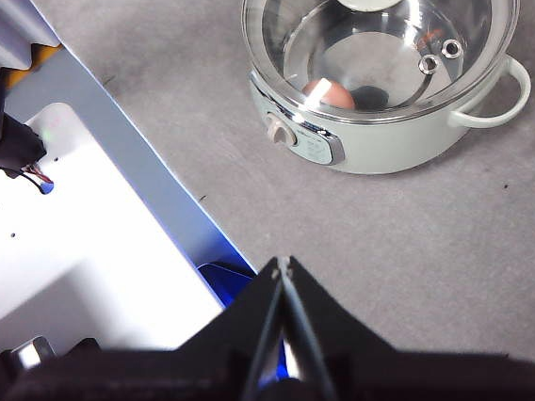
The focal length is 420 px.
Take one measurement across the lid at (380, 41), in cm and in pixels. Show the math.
Actual size ≈ 22.2 cm
Edges: (247, 41), (509, 41)
Size in the image = 509 - 247 = 262 px
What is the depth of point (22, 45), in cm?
153.4
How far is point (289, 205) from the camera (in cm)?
47.3
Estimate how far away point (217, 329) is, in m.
0.086
